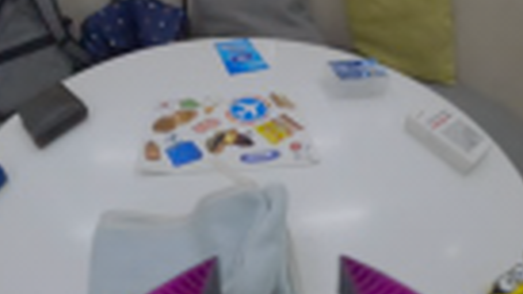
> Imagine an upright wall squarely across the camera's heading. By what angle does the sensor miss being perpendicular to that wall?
48 deg
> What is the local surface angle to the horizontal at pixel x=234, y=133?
1 deg
